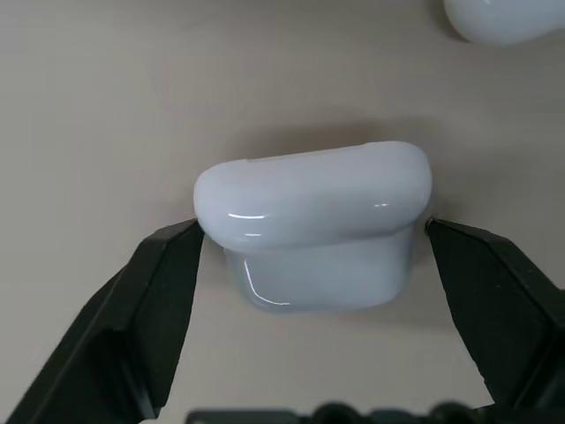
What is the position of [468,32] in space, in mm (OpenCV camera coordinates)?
(40, -39, 73)

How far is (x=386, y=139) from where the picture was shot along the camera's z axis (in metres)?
0.10

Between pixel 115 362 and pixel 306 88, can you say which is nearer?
pixel 115 362

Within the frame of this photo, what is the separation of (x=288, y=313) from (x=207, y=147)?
0.05m

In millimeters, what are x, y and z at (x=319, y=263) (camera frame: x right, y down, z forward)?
(9, 13, 88)

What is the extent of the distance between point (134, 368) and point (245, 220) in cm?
3.5

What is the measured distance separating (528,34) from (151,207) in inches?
3.97

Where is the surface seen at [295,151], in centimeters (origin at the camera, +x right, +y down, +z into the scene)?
(0.4, -1.8, 9.8)

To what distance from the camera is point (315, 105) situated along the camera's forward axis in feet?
0.30

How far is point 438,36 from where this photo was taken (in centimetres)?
8.3

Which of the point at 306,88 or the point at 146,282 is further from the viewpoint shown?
the point at 306,88

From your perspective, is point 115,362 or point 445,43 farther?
point 445,43

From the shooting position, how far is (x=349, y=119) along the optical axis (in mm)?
93

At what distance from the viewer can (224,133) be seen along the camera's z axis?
3.76 inches

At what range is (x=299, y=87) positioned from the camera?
0.295ft

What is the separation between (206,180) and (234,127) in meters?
0.02

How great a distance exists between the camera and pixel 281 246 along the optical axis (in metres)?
0.08

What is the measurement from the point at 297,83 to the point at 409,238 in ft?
0.16

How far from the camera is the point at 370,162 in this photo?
0.248ft

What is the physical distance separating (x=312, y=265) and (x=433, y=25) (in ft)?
0.21

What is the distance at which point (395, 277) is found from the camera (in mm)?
91
